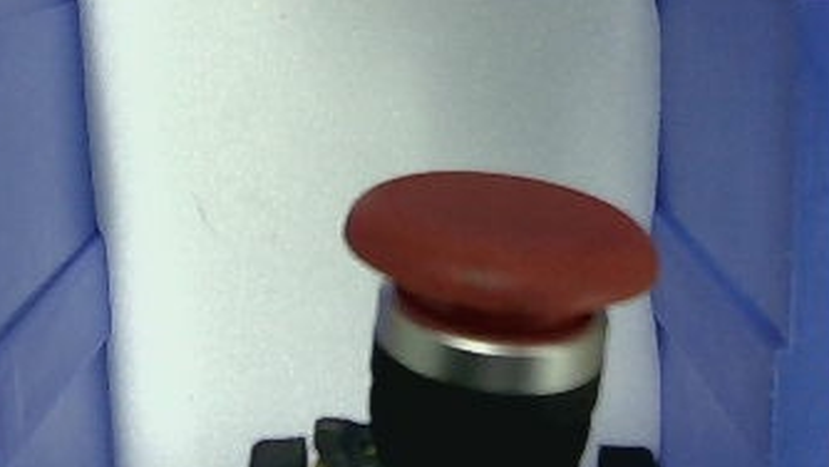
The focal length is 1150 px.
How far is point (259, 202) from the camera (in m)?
0.352
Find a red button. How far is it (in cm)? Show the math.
Location: (490, 254)
Edges: (351, 243), (656, 269)
Size in the image = sqrt((656 - 351)**2 + (269 - 243)**2) = 306 px
True size ~ 3.5 cm
Depth = focal length * true size / size in the image = 1150 * 3.5 / 306 = 13.2 cm
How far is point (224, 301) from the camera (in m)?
0.357
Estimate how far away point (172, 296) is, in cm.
35.7
